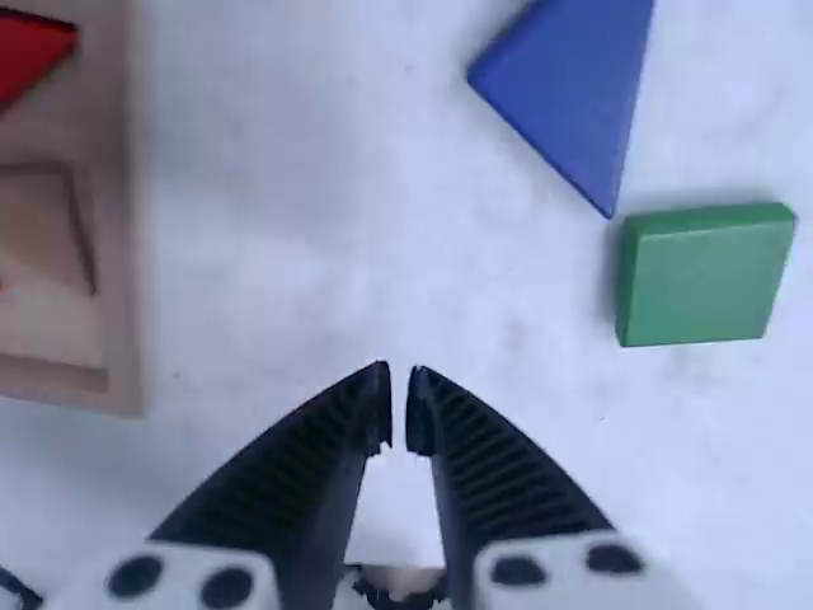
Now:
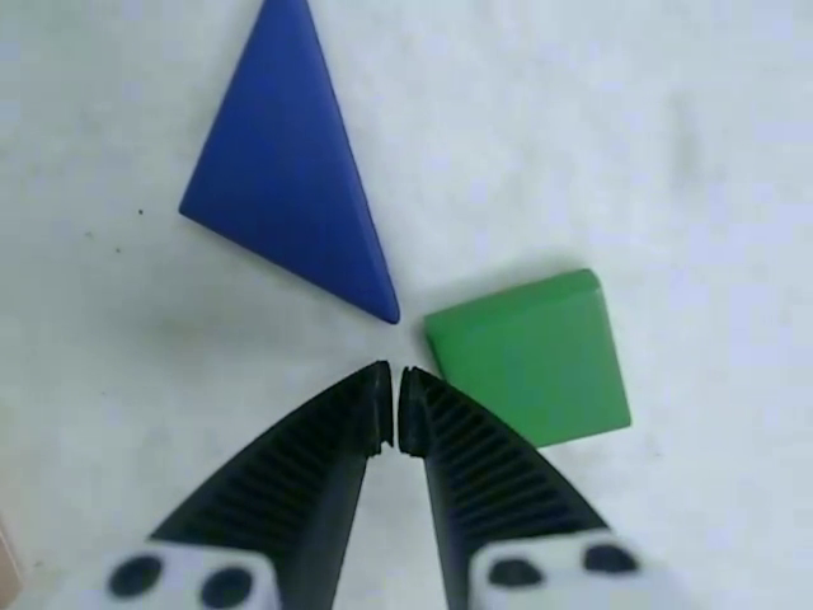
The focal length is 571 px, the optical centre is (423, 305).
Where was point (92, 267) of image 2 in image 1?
[346, 113]
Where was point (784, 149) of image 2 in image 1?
out of view
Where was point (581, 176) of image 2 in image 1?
[809, 125]
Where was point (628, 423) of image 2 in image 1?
[758, 336]
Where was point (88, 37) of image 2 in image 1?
out of view
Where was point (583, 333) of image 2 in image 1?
[762, 257]
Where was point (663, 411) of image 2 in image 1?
[780, 328]
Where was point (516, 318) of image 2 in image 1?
[714, 234]
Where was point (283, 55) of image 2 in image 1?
out of view
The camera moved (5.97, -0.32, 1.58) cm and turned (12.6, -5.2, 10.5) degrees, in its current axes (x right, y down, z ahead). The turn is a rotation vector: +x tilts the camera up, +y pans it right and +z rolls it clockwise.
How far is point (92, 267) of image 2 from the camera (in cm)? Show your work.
Same point in image 1: (346, 113)
Lens distortion: small
Without the rotation = (346, 113) rotated by (-12.6, 5.2, -10.5) degrees = (380, 257)
Disparity in x = 380 - 92 = 288 px
Pixels from centre = 380 - 423 = -43 px
Depth = (focal length * move right - pixels from centre * move ahead) / disparity = (571 * 5.97 - (-43) * 1.58) / 288 = (3408.87 - (-67.94)) / 288 = 3476.81 / 288 = 12.1 cm
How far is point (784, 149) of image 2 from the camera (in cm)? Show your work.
Same point in image 1: out of view, so can't triangulate
Depth by eye ~ 10.5 cm
